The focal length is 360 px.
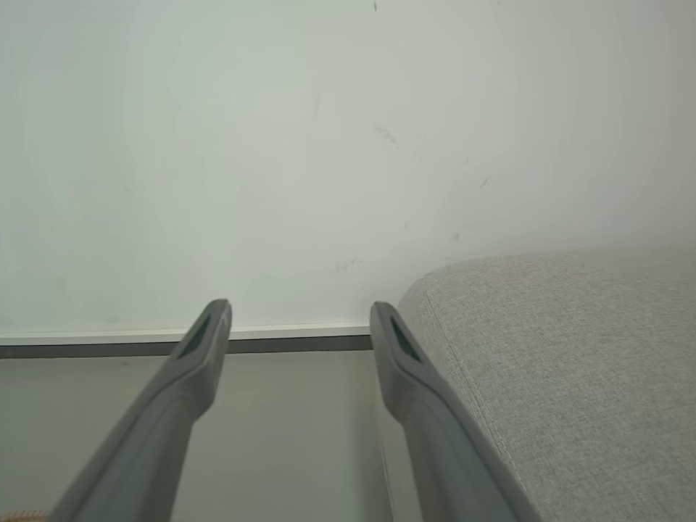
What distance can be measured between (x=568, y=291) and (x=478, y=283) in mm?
74

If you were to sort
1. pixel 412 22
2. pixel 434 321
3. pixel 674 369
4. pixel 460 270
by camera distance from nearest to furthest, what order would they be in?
pixel 674 369
pixel 434 321
pixel 460 270
pixel 412 22

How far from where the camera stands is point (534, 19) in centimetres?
50.8

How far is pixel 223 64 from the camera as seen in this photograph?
0.501 m

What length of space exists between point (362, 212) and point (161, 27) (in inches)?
15.63

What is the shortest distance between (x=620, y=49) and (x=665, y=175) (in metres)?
0.229

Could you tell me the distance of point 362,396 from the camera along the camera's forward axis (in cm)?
65.7

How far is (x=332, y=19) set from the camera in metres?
0.489

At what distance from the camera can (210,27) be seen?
0.479 m

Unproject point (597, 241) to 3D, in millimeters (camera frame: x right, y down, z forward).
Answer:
(444, -33, 676)

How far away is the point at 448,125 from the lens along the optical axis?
0.565 meters

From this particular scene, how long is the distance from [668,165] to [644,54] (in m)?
0.187

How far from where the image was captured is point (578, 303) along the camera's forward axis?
304 millimetres

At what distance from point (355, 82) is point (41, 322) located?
796 mm

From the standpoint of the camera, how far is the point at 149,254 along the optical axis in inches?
24.63

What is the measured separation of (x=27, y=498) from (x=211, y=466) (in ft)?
0.963

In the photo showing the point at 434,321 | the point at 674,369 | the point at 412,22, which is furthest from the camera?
the point at 412,22

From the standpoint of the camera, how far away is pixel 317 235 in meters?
0.635

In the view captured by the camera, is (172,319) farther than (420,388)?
Yes

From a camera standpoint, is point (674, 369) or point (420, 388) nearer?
point (420, 388)

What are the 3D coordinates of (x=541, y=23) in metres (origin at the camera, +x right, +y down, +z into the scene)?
(0.258, -0.317, 0.511)

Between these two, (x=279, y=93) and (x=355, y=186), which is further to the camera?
(x=355, y=186)

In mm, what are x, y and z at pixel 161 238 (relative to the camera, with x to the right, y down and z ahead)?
(-341, -43, 612)
